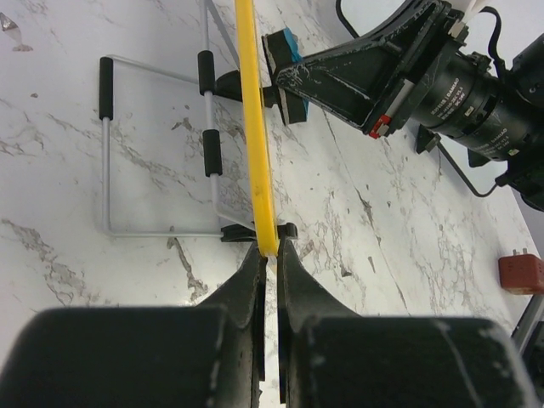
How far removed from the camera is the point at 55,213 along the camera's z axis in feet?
0.755

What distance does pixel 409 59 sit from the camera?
0.236 m

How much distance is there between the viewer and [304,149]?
1.282ft

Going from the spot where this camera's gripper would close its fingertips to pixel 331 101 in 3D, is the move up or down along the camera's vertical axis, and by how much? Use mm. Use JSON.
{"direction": "up", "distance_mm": 102}

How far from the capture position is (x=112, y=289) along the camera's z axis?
238 mm

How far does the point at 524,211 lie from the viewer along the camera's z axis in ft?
2.506

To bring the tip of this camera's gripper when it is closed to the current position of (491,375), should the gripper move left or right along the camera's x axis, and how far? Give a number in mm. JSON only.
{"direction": "right", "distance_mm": 21}

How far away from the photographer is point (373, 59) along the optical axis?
248 mm

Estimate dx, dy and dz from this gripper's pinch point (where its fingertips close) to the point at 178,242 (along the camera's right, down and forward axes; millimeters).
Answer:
(-80, 12, 126)

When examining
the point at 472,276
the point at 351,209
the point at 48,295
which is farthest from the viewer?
the point at 472,276

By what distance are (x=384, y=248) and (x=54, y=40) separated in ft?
1.317

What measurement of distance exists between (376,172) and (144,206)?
31.5 cm

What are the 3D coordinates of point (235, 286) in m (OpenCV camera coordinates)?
(-0.012, 0.023, 0.093)

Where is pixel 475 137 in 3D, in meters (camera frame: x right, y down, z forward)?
(0.161, -0.055, 0.267)

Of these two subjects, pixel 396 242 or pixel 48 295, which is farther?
pixel 396 242

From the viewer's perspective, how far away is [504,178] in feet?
0.936

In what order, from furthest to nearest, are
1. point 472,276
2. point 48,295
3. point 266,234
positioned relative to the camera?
point 472,276 > point 48,295 > point 266,234

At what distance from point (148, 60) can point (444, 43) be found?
0.246 meters

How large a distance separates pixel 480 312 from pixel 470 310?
0.107 ft

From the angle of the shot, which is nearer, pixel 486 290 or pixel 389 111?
pixel 389 111

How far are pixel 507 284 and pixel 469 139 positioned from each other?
1.455 feet

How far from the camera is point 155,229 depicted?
268 millimetres

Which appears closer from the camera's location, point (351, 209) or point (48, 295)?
point (48, 295)

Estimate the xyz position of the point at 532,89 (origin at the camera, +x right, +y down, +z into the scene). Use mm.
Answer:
(181, -82, 234)

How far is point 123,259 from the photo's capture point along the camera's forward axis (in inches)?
9.76

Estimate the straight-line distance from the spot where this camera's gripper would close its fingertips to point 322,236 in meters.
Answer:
0.228

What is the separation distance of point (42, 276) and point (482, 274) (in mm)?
614
